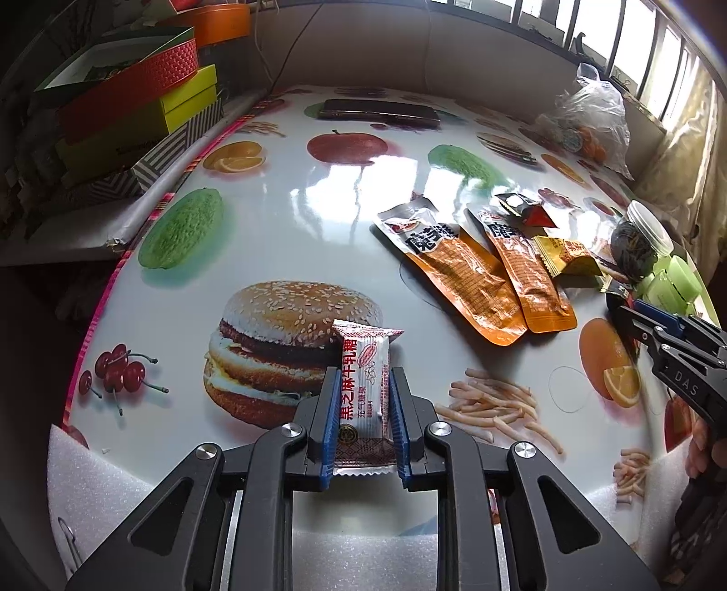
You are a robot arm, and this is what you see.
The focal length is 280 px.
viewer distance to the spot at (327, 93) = 37.7 centimeters.
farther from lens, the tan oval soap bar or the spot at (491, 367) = No tan oval soap bar in view.
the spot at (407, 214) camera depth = 19.2 centimeters.
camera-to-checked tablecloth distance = Can't see any checked tablecloth.
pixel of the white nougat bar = (363, 400)
